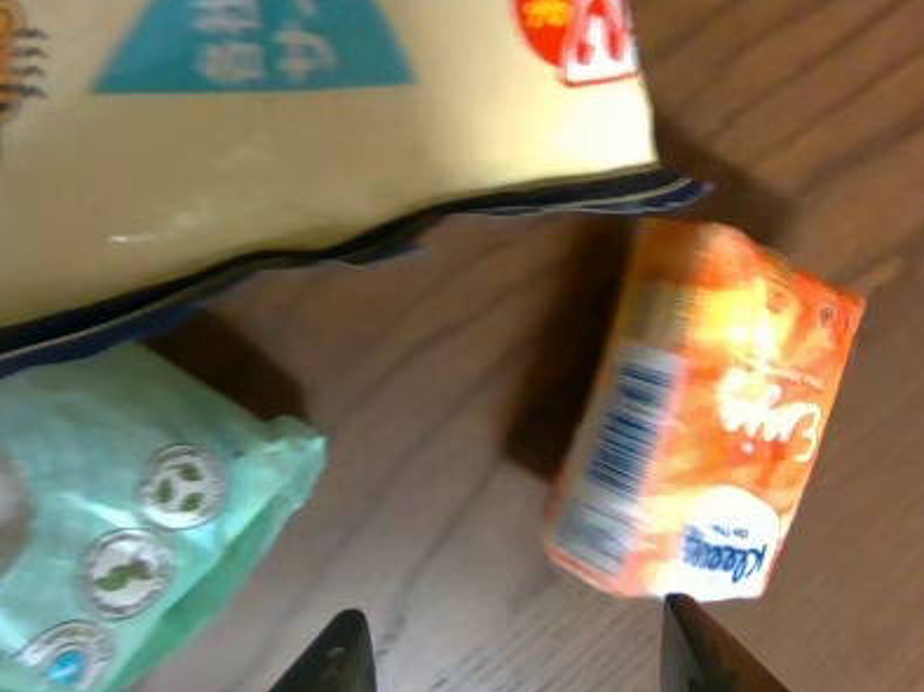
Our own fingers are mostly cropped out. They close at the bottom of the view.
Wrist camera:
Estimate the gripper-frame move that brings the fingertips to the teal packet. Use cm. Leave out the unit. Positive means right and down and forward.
-6.5, -0.9, 2.5

